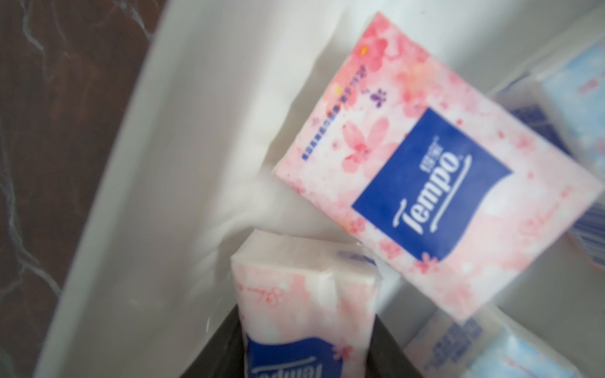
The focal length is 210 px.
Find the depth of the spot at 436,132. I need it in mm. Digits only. 57
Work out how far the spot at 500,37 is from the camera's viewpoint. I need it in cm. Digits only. 7.5
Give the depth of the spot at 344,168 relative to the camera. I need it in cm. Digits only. 6.2
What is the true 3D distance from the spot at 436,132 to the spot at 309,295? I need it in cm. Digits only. 5.8
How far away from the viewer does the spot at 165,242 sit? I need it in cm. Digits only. 11.0
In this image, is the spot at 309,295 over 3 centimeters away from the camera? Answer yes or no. yes
